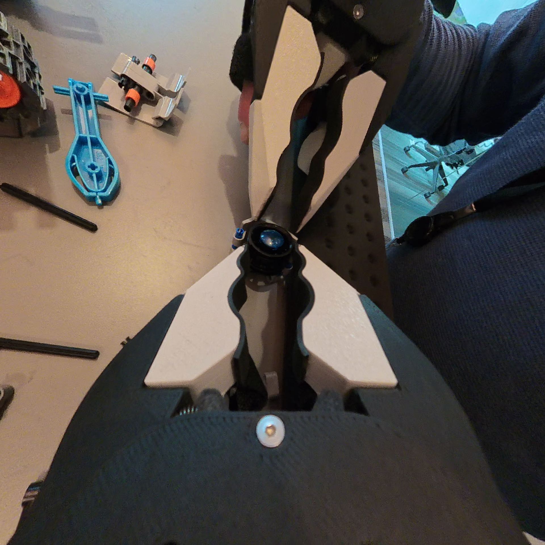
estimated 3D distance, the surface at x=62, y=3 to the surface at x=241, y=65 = 17.5 centimetres
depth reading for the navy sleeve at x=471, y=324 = 16.4 centimetres
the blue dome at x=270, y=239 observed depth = 14.4 centimetres
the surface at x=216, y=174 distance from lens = 18.6 centimetres
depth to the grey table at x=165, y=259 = 14.9 centimetres
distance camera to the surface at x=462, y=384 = 16.3 centimetres
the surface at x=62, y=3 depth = 17.7 centimetres
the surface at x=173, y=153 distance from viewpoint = 17.6 centimetres
